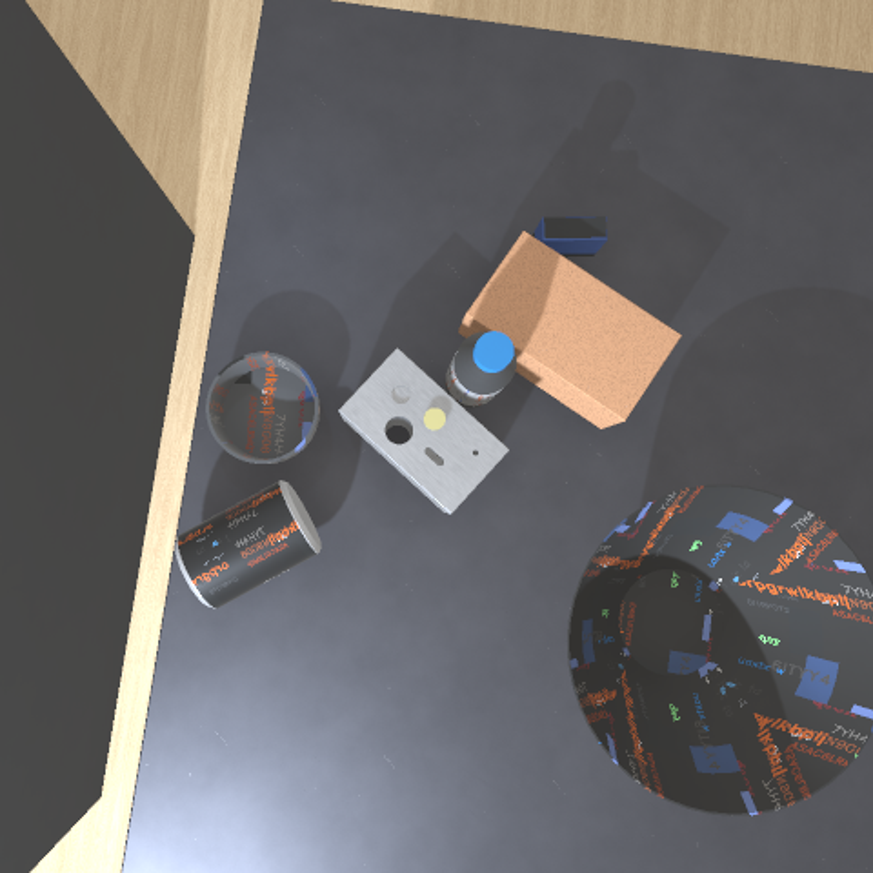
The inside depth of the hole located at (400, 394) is 3mm.
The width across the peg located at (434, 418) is 19mm.
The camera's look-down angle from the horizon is 83 degrees.
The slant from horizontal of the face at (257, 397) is 0 degrees.
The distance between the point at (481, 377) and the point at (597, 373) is 120mm.
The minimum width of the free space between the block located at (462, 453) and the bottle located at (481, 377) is 11mm.
